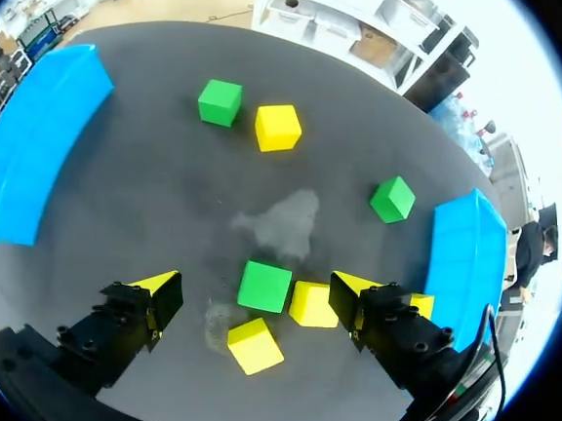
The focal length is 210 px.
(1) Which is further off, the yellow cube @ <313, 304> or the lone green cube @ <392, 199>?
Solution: The lone green cube.
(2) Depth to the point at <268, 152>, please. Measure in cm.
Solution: I'd estimate 17.5 cm.
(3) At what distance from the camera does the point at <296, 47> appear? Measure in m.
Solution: It's about 0.218 m away.
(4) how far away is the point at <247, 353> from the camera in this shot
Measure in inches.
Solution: Somewhere near 4.3 in.
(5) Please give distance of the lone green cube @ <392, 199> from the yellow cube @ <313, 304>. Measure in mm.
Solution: Roughly 110 mm.
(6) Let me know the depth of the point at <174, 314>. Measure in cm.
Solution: Depth: 8.8 cm.
